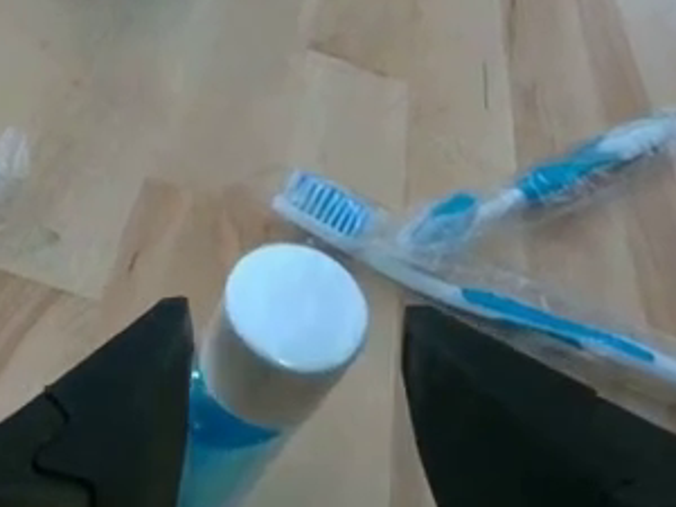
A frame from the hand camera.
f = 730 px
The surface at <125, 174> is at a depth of 8.8 inches.
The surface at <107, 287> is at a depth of 7.8 inches.
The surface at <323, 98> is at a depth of 11.0 inches.
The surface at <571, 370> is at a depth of 9.6 inches.
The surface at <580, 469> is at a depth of 2.6 inches.
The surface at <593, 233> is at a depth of 11.3 inches.
